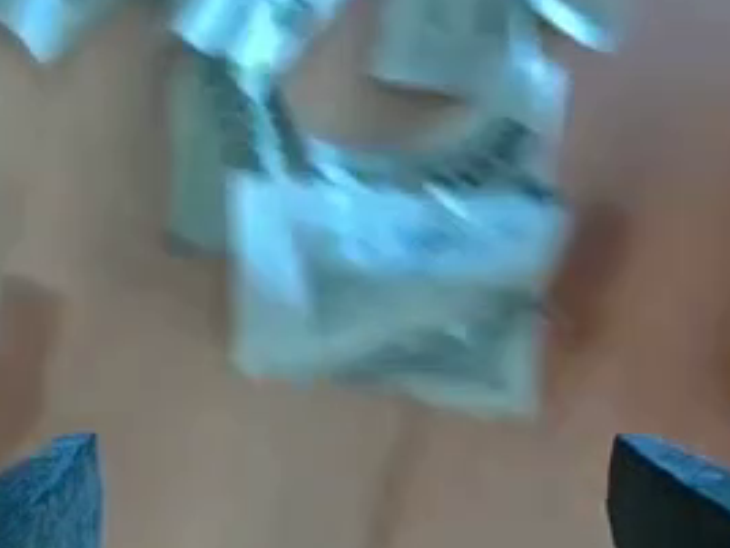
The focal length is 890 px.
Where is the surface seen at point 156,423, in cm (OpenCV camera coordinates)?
(-3.9, 2.8, 16.2)

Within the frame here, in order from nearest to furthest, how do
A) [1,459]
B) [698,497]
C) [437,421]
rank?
[698,497] → [1,459] → [437,421]

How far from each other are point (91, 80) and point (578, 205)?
10.1cm

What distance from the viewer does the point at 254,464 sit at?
0.167 meters

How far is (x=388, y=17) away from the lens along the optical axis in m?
0.175

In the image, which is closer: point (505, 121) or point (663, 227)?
point (505, 121)

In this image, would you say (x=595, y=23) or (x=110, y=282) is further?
(x=595, y=23)

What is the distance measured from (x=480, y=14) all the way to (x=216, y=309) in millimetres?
77

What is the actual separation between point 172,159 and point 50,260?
0.096 feet

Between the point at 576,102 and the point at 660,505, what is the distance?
11.2 cm

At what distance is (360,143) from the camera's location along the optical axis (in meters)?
0.174

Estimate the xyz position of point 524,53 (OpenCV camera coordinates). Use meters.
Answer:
(0.031, -0.043, 0.180)

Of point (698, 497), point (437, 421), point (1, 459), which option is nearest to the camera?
point (698, 497)

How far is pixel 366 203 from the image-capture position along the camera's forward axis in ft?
0.516

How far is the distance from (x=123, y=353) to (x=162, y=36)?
0.059m

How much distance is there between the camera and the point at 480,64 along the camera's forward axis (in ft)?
0.583

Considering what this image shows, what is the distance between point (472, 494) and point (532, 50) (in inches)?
3.52

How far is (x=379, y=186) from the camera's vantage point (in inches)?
6.49

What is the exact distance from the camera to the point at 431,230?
161mm

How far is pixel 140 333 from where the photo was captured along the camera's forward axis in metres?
0.161

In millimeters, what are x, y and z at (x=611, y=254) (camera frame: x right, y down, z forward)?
(51, -4, 192)

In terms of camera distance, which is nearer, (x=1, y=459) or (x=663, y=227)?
(x=1, y=459)

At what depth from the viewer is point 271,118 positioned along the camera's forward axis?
165 mm
